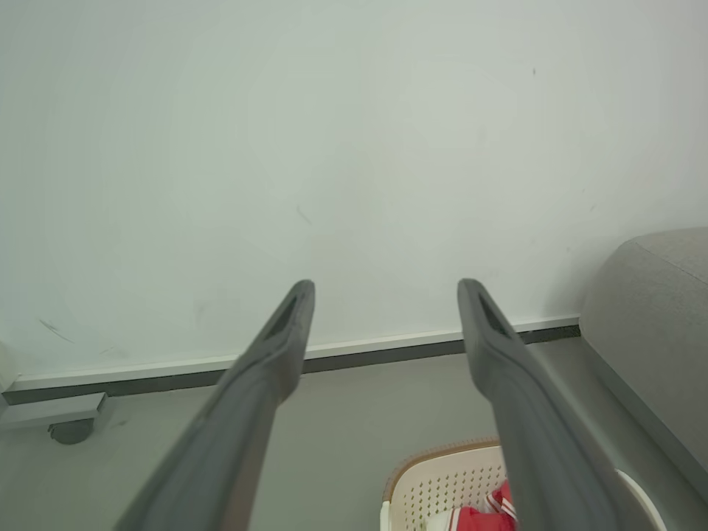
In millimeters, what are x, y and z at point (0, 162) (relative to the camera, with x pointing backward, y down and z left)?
(-539, -150, 513)

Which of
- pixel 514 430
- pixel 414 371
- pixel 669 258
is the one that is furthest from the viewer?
pixel 414 371

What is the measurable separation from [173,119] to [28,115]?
0.194 m

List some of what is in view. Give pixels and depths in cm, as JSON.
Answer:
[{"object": "basket", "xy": [440, 484], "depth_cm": 48.6}]

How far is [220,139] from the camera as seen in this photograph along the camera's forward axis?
1.842 ft

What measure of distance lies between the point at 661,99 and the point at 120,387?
3.837ft

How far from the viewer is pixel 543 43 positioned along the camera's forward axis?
547 mm

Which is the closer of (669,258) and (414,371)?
(669,258)

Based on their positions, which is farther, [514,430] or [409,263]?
[409,263]

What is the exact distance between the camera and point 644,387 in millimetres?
555

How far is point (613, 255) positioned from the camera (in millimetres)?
635

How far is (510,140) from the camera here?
2.019ft

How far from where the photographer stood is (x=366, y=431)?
0.662 meters

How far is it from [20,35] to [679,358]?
1.015m

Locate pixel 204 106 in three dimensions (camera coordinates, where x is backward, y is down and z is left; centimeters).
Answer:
(-53.8, -23.3, 21.8)

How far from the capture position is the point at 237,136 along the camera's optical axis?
0.562 metres

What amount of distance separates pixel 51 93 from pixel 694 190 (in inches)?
46.23

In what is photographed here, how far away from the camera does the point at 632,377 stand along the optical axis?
57.7 cm
